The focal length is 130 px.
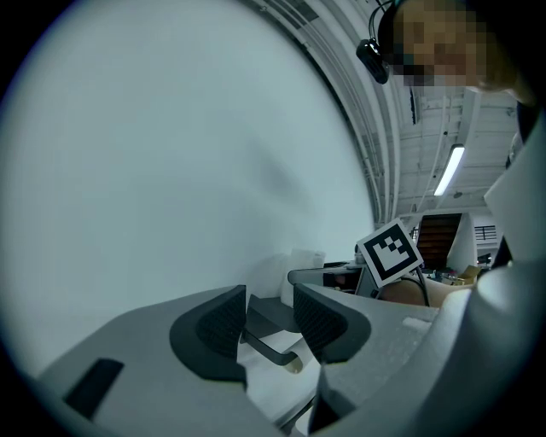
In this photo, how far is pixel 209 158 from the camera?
0.530 feet

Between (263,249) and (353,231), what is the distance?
80.6cm

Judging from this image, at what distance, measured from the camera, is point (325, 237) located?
42.0 centimetres

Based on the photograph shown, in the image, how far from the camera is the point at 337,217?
530 mm

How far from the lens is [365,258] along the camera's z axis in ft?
0.459

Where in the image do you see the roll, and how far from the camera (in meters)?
(301, 261), 0.217 meters

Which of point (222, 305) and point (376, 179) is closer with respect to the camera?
point (222, 305)

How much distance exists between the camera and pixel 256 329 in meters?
0.177

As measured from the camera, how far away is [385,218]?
9.544 ft

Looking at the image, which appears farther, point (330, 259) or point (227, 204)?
point (330, 259)

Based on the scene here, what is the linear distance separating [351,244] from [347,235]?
139mm

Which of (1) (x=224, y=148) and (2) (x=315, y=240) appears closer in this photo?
(1) (x=224, y=148)

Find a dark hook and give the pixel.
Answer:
(273,350)

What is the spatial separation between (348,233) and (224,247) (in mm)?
715

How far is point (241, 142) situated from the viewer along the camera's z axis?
0.655 ft

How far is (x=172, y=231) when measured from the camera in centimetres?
12.6

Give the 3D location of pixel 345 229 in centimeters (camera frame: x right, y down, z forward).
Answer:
(39.3, 6.2, 63.7)

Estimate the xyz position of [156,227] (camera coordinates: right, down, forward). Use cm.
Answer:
(-12.8, 1.1, 11.3)

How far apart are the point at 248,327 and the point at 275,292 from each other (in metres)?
0.083
